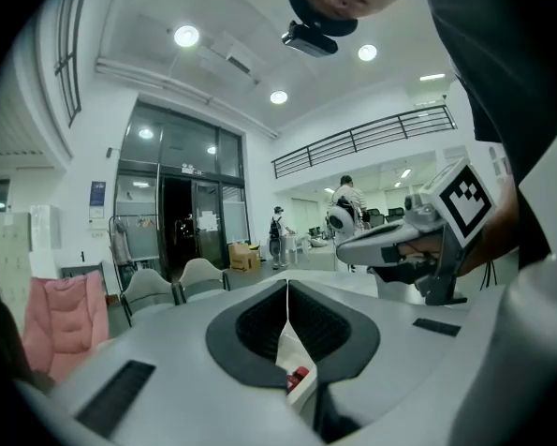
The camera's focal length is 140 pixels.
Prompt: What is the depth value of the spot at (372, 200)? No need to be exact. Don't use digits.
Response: twenty-three feet

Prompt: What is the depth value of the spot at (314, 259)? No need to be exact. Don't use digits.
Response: thirteen feet

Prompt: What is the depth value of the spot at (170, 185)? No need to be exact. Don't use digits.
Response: ten feet

